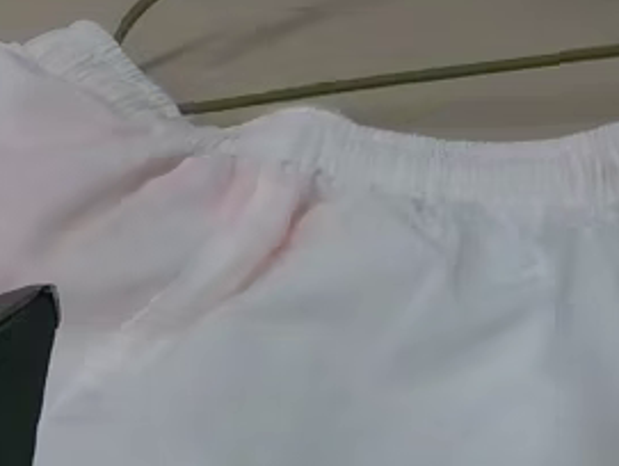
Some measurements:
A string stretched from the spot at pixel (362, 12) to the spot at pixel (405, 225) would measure 13.4 cm.
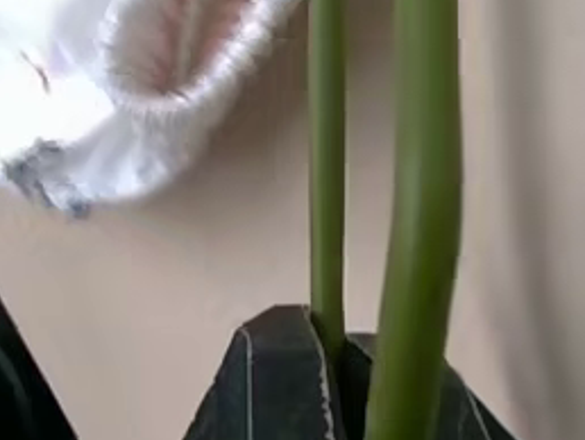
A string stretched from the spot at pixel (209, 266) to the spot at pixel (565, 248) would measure 6.9 cm.
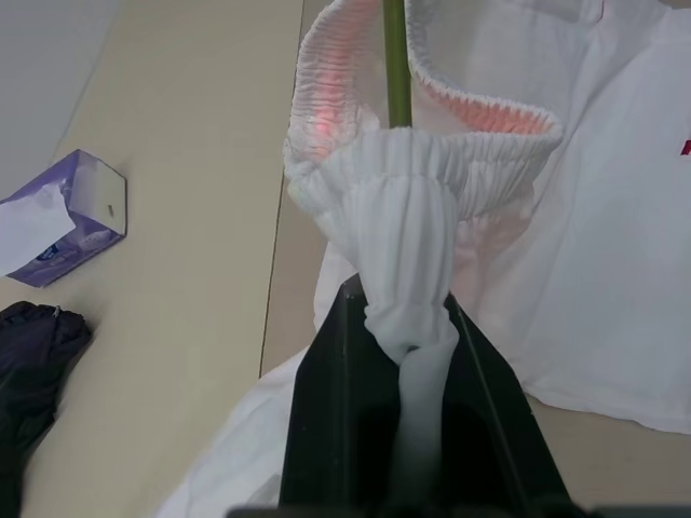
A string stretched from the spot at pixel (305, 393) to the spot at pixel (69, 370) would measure 39.4 cm.
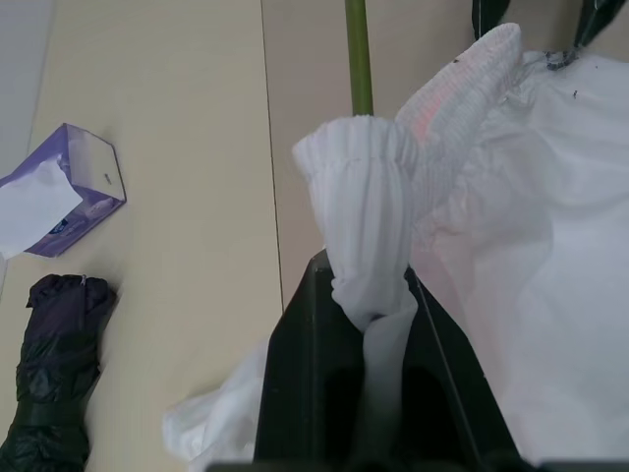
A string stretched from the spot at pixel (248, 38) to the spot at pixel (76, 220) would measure 25.8 cm.
